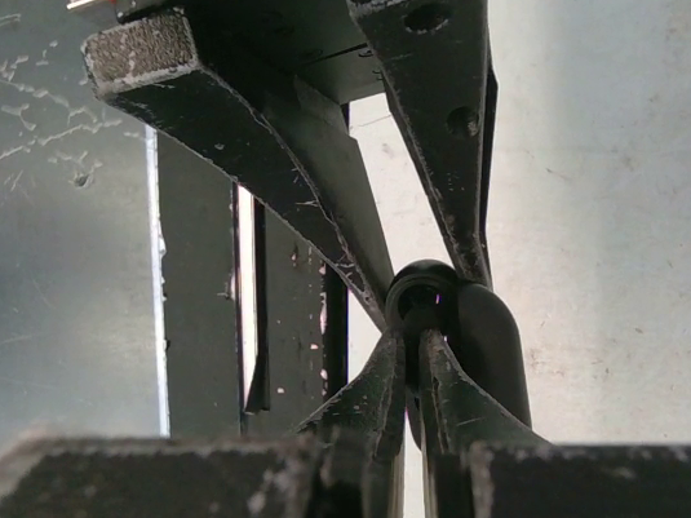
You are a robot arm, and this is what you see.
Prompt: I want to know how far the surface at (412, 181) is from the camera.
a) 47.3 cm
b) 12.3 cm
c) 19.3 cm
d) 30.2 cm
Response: d

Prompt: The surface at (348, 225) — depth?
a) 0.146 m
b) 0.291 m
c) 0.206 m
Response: a

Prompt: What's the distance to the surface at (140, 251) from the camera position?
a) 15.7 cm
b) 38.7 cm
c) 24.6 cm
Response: b

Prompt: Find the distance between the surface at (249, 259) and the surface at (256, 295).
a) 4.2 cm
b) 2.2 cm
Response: b

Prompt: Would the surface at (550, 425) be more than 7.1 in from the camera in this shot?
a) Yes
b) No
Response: a

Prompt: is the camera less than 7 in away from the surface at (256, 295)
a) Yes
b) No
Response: b

